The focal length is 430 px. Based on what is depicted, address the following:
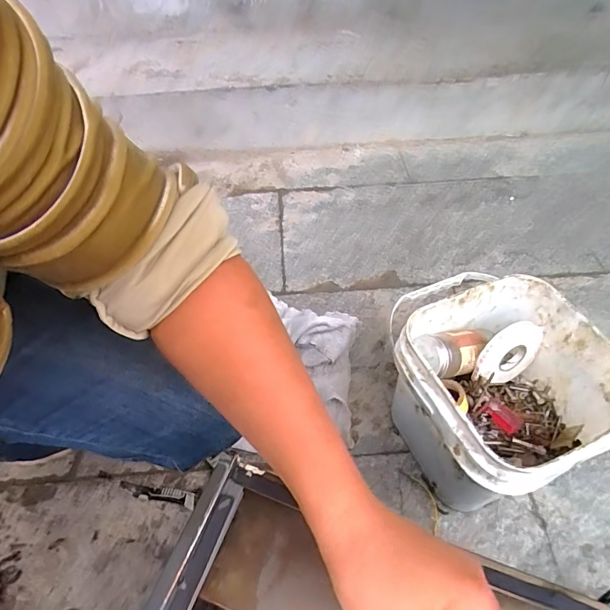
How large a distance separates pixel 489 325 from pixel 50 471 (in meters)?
0.63

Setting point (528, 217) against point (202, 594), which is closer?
point (202, 594)

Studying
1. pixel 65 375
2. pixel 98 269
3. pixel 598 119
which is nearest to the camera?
pixel 98 269

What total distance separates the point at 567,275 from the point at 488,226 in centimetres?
18.1

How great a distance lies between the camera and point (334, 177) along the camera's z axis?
0.98 meters

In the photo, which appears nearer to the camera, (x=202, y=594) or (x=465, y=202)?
(x=202, y=594)

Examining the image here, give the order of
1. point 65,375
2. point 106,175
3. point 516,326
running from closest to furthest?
point 106,175 → point 65,375 → point 516,326

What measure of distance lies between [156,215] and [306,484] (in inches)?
7.01

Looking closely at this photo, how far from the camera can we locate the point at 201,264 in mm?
272

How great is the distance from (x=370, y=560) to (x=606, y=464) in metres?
0.55

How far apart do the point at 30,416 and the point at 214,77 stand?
922mm

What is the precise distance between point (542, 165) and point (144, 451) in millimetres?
1106

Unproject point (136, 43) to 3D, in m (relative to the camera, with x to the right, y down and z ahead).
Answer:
(-0.439, -0.683, 1.109)

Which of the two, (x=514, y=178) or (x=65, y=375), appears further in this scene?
(x=514, y=178)

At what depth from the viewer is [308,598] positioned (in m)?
0.28

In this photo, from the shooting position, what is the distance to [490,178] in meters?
1.04

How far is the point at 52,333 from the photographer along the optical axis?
0.35m

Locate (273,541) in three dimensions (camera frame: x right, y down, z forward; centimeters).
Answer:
(-2.3, 16.9, 30.5)

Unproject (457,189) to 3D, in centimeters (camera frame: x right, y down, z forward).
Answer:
(35.2, -26.7, 98.3)

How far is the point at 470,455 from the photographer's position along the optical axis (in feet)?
1.39

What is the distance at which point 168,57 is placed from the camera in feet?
3.52

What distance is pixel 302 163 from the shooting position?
1.02 m

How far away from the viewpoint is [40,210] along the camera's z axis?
201mm
